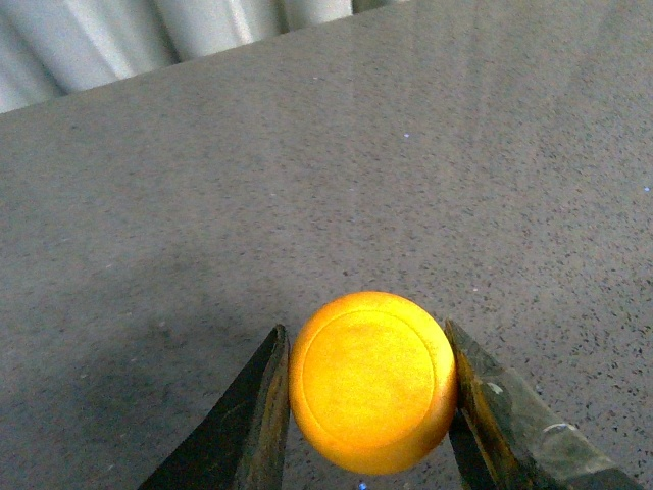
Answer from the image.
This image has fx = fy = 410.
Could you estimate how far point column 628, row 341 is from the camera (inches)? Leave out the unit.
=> 9.0
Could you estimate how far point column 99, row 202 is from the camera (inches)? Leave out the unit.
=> 13.3
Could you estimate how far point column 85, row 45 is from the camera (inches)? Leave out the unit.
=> 15.9
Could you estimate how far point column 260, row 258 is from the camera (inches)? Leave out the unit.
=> 11.3
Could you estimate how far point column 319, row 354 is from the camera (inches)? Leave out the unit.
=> 3.4
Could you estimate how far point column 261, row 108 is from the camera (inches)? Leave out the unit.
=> 15.5
